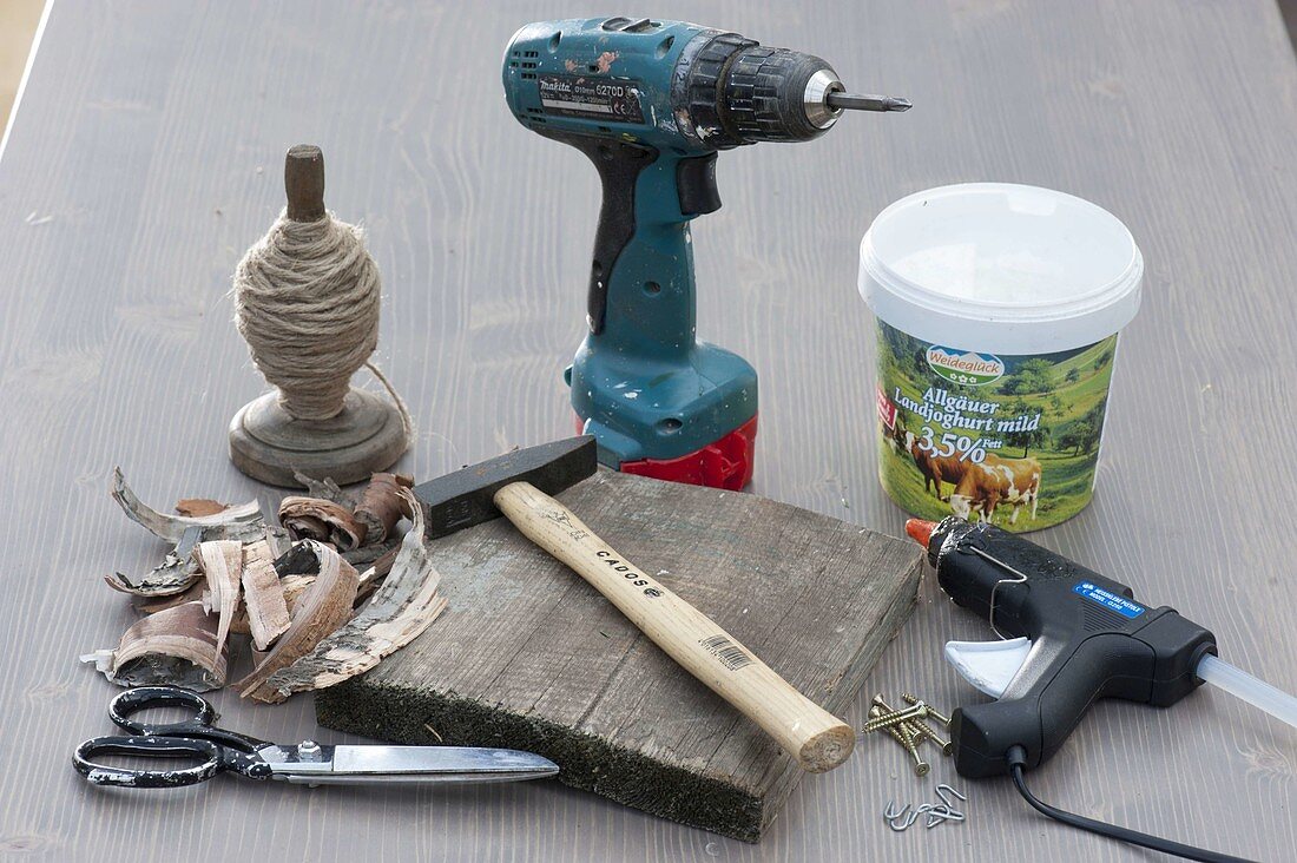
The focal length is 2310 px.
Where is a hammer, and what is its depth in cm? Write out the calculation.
Location: (632, 591)
Endpoints: (472, 466), (845, 758)
Apparent span = sqrt((845 - 472)^2 + (758 - 466)^2) = 474 px
Actual span: about 21.6 cm
Depth = focal length * actual span / apparent span = 2310 * 21.6 / 474 = 105.3 cm
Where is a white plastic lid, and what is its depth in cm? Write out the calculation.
Location: (1000, 269)
Endpoints: (860, 258), (1140, 277)
Apparent span = sqrt((1140 - 860)^2 + (277 - 258)^2) = 281 px
Actual span: about 14.1 cm
Depth = focal length * actual span / apparent span = 2310 * 14.1 / 281 = 115.9 cm
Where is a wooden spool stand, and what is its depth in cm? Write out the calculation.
Location: (313, 437)
Endpoints: (302, 144), (318, 476)
Apparent span = sqrt((318 - 302)^2 + (476 - 144)^2) = 332 px
Actual span: about 17.2 cm
Depth = focal length * actual span / apparent span = 2310 * 17.2 / 332 = 119.7 cm
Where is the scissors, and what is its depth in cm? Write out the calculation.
Location: (275, 757)
Endpoints: (80, 745), (555, 772)
Apparent span = sqrt((555 - 80)^2 + (772 - 745)^2) = 476 px
Actual span: about 20.4 cm
Depth = focal length * actual span / apparent span = 2310 * 20.4 / 476 = 99.0 cm
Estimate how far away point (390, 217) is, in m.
1.427
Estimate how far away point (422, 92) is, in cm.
156.1
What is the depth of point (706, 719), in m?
0.996
